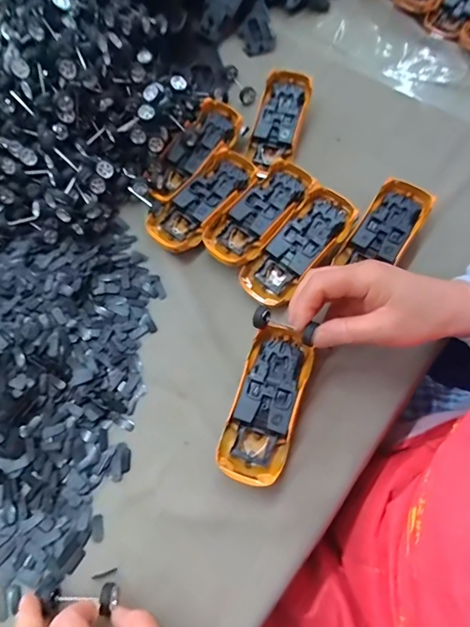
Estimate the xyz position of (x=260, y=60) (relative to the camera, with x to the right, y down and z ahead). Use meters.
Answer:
(0.034, -0.330, 0.546)

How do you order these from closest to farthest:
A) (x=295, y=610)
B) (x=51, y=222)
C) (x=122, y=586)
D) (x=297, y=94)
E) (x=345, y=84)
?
(x=122, y=586), (x=295, y=610), (x=51, y=222), (x=297, y=94), (x=345, y=84)

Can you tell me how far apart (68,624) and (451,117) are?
0.60 metres

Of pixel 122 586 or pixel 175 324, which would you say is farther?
pixel 175 324

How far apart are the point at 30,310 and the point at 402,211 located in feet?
1.22

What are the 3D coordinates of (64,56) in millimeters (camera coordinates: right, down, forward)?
(-163, -246, 400)

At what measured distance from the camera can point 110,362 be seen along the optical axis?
0.39m

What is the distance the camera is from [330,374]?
37.3 centimetres

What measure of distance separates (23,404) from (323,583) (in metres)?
0.32

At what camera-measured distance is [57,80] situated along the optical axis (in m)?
0.43

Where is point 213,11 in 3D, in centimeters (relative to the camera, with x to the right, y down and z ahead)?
(-2.8, -39.3, 54.5)

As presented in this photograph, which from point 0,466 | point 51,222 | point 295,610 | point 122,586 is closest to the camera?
point 122,586

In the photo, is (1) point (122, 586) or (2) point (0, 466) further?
(2) point (0, 466)

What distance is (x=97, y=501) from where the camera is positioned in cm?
34.2

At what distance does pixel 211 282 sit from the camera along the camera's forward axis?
0.42 meters

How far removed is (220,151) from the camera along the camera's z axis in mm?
448

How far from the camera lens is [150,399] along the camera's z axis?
0.37m

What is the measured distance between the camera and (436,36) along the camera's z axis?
53.8 cm

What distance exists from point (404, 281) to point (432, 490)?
147 millimetres

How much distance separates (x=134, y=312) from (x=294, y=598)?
0.31 m

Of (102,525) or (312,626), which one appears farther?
(312,626)

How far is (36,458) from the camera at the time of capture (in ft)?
1.15

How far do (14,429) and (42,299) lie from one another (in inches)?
4.80
